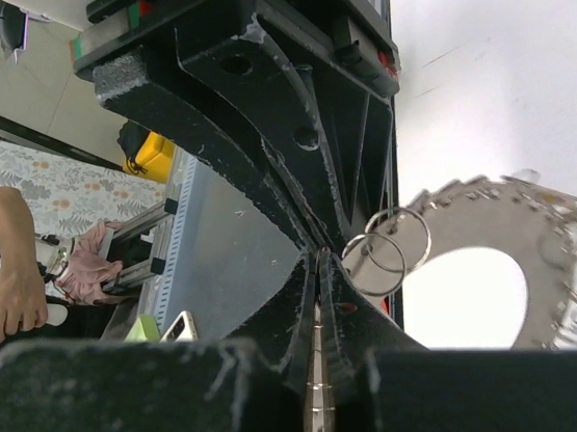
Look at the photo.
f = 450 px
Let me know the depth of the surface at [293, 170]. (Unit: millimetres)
146 mm

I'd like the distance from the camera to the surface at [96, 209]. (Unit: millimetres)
2456 mm

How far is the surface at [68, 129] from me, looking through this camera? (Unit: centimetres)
259.6 cm

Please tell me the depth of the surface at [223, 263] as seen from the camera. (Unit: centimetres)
70.8 cm

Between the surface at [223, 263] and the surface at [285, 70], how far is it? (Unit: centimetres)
61.0 cm

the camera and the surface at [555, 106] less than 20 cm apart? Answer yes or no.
No

